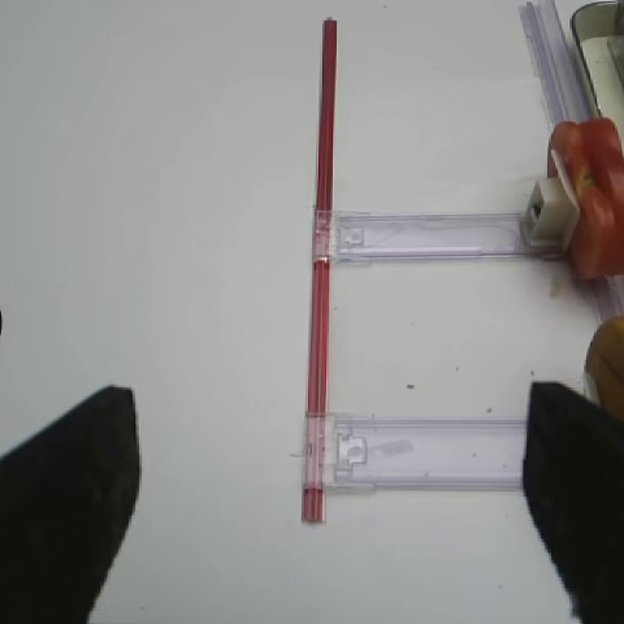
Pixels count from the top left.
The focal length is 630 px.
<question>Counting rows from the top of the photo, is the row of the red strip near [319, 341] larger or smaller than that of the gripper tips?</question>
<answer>smaller</answer>
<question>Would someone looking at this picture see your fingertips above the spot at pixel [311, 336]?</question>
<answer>no</answer>
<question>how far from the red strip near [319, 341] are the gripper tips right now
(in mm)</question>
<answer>248</answer>
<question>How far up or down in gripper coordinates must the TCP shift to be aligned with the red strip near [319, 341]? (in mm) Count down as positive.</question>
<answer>97</answer>
